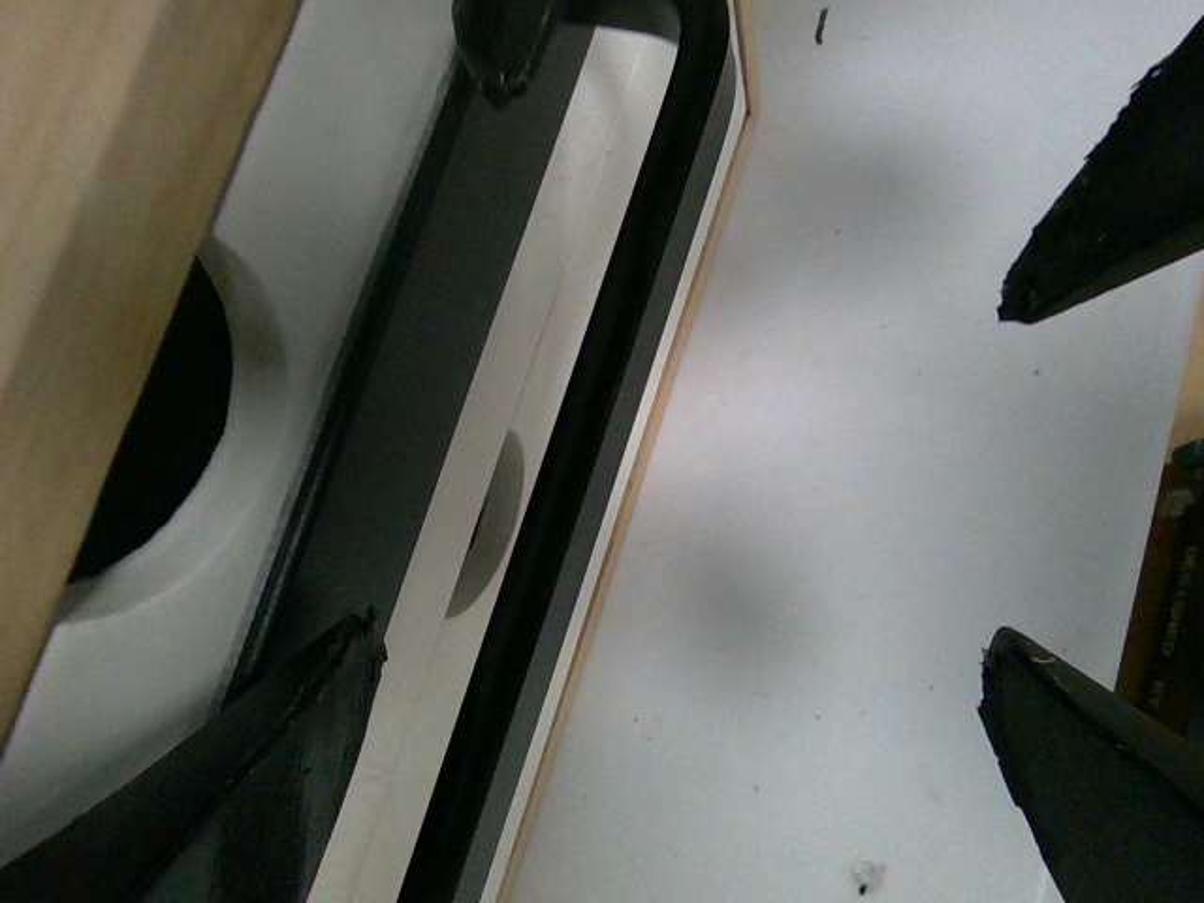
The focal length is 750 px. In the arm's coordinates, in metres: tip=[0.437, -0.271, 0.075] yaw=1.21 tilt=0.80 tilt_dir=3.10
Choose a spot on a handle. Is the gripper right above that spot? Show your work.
Handle: at (601, 377)
Going straight down, the gripper lands at: (763, 631)
Gap right in the picture ≈ -0.012 m
Gap up in the picture ≈ 0.037 m
Picture right, in the arm's axes = (cos(yaw), sin(yaw)) = (cos(1.21), sin(1.21)) = (0.353, 0.936)
Picture up, in the arm's axes = (-sin(yaw), cos(yaw)) = (-0.936, 0.353)
Move = gap right * picture right + gap up * picture up = -0.012 * (0.353, 0.936) + 0.037 * (-0.936, 0.353) = (-0.039, 0.002) m
New position = tip + move = (0.437, -0.271) + (-0.039, 0.002) = (0.398, -0.269) m
Distance to move = sqrt((-0.039)^2 + 0.002^2) = 0.039 m
Lined up (within 0.02 m)? 0.039 >= 0.02, so no
